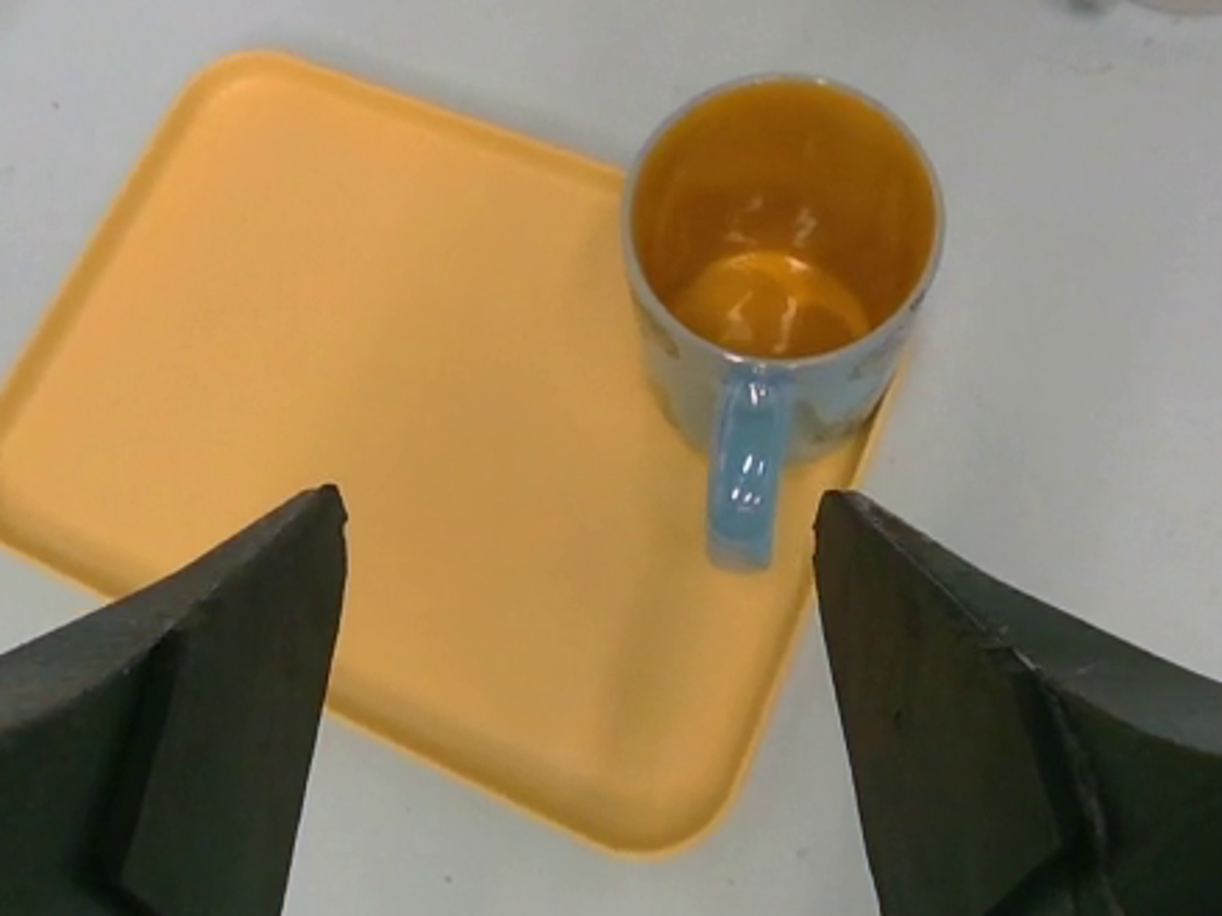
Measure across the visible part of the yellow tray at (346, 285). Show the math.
Real size ≈ 31.0 cm
Opposite edges: (92, 246), (803, 610)
Apparent size = √((803 - 92)² + (610 - 246)²) = 799 px
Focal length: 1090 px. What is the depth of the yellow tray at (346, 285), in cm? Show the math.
Depth = focal length × real size / apparent size = 1090 × 31.0 / 799 = 42.3 cm
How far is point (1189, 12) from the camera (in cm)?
42.1
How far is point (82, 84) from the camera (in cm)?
47.1
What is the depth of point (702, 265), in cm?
38.5
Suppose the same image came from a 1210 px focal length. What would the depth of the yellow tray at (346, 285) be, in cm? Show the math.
Depth = focal length × real size / apparent size = 1210 × 31.0 / 799 = 46.9 cm
